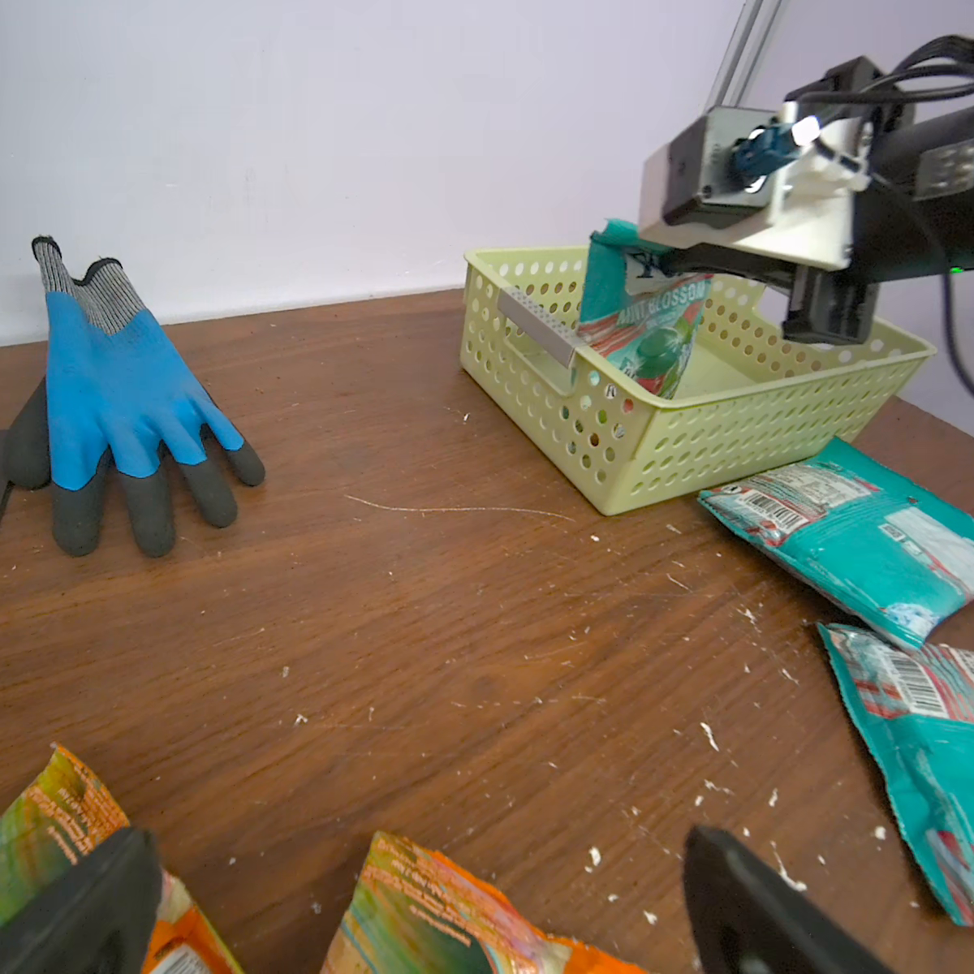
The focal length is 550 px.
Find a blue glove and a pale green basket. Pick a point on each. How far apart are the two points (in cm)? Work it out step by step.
Blue glove: at (122, 403), depth ≈ 32.0 cm
Pale green basket: at (766, 397), depth ≈ 32.8 cm
Offset across the image ≈ 38.2 cm
Depth offset = 32.8 - 32.0 = 0.8 cm
Total distance = sqrt(offset across the image^2 + depth offset^2) = sqrt(38.2^2 + 0.8^2) = 38.2 cm
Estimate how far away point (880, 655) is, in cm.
27.5
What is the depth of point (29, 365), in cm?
38.4
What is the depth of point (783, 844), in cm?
22.2
